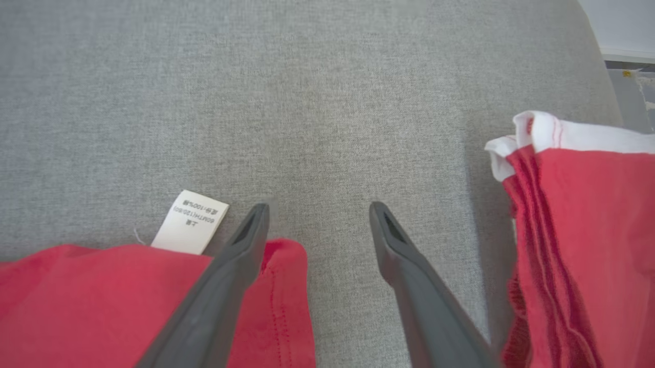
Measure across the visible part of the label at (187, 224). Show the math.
True span ≈ 2.5 cm
Opposite edges: (167, 213), (211, 237)
Span in pixels = √((211 − 167)² + (237 − 213)²) = 50 px
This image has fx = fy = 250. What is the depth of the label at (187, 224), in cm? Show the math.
Distance = focal length × true span / span in pixels = 250 × 2.5 / 50 = 12.5 cm
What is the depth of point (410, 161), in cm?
15.1
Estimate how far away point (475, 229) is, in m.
0.151
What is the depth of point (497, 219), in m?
0.154
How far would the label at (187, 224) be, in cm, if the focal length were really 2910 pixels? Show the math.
Distance = focal length × true span / span in pixels = 2910 × 2.5 / 50 = 145.5 cm
